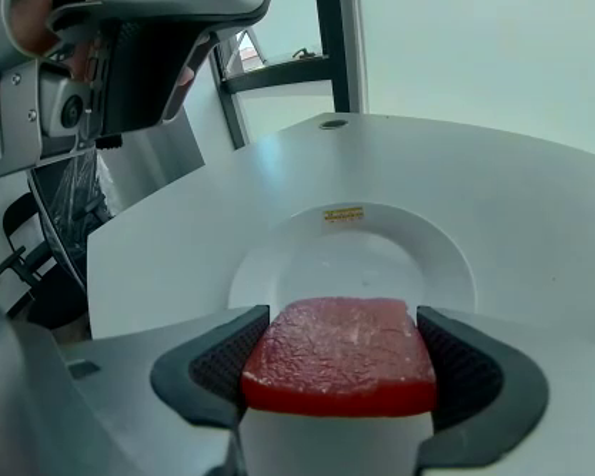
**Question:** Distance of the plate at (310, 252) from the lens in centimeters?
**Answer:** 18.4 centimeters.

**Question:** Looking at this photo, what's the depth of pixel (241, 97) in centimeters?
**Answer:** 117.8 centimeters.

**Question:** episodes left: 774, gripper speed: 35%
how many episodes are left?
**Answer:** 774 episodes

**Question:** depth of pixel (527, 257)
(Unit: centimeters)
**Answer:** 11.8 centimeters.

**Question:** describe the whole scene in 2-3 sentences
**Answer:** A wrist camera looks out over a white table with a round white plate on it, and a red, block-shaped item sits between two dark gripper fingers in front. Some dark and grey equipment with a small camera-like lens hangs at the upper left. Behind the table are a pale wall, a dark-framed window and what looks like a black chair.

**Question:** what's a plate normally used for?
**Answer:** serving or holding food

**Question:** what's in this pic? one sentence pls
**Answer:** A gripper with dark padded fingers is holding a red block-like item above a white table with a white plate on it.

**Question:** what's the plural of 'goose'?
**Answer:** geese

